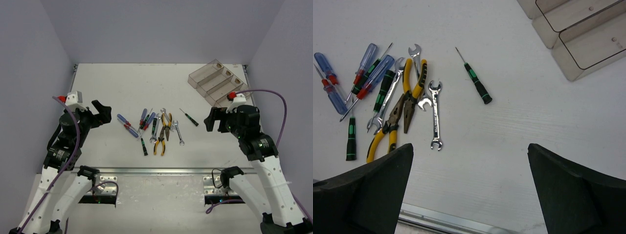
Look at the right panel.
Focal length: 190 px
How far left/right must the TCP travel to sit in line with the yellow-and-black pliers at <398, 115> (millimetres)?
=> Just about 152 mm left.
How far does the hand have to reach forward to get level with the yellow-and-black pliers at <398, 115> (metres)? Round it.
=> Around 0.20 m forward.
